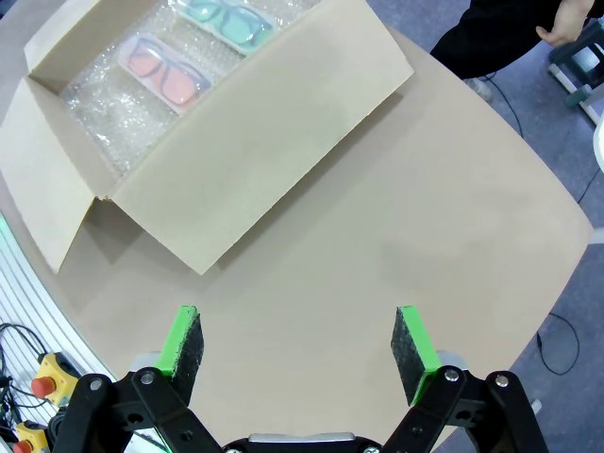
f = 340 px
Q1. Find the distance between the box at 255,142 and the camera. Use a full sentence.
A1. The box at 255,142 is at a depth of 12.7 in.

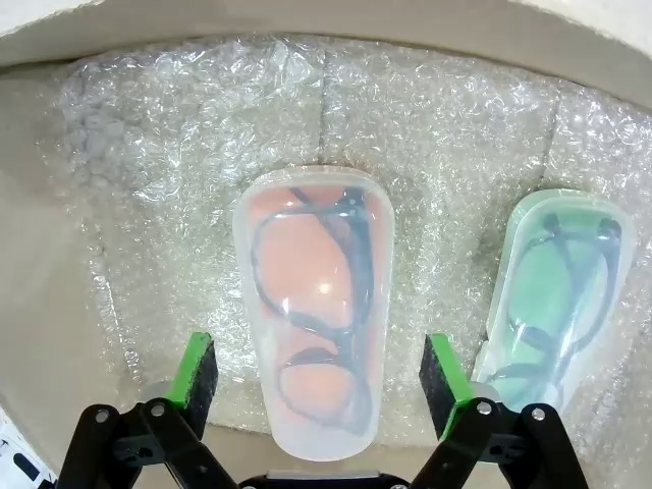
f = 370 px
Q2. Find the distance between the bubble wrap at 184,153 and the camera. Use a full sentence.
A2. The bubble wrap at 184,153 is at a depth of 5.8 in.

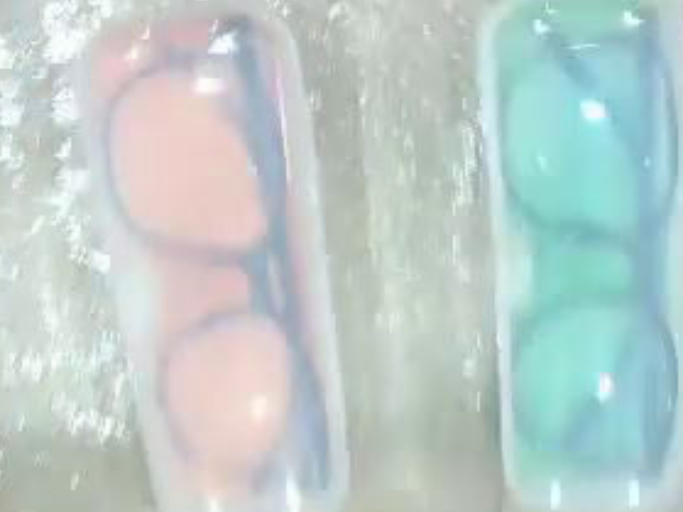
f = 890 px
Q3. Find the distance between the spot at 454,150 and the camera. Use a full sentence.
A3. The spot at 454,150 is at a depth of 10.1 in.

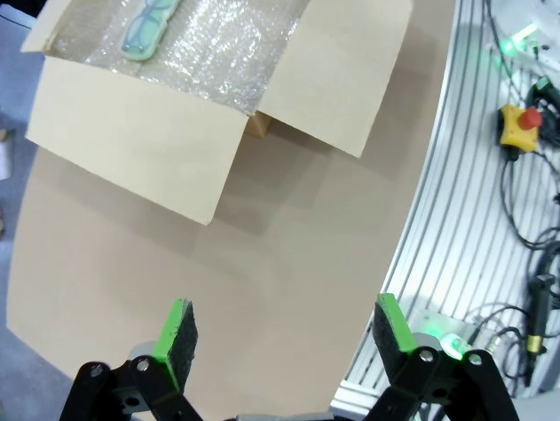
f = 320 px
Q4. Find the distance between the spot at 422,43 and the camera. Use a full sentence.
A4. The spot at 422,43 is at a depth of 16.2 in.

